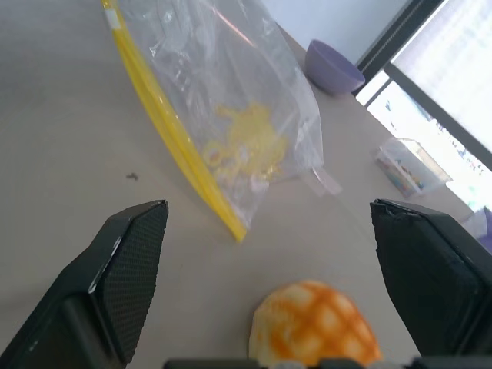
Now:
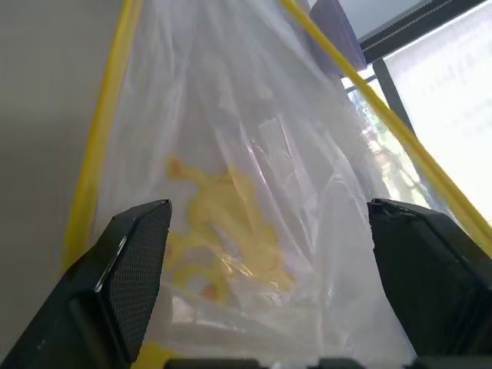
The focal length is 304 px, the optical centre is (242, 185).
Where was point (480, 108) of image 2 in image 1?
out of view
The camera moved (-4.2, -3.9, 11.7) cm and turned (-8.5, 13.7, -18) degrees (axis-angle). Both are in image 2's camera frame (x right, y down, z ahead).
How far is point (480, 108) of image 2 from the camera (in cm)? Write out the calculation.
In image 1: out of view, so can't triangulate
Estimated depth ~ 72.2 cm
